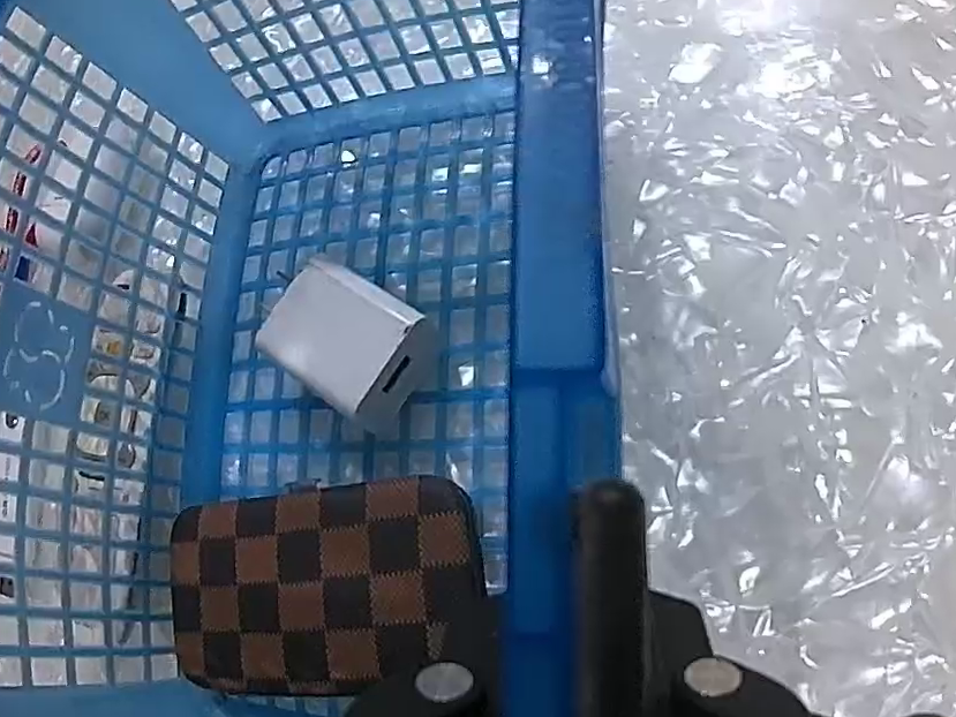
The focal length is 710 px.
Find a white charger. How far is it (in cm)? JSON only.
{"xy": [346, 345], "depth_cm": 20.2}
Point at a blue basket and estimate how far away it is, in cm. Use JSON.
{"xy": [559, 60], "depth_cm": 8.3}
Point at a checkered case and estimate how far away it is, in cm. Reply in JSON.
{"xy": [329, 579], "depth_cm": 19.4}
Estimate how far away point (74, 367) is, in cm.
18.2
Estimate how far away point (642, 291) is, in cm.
22.7
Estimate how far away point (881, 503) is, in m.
0.195
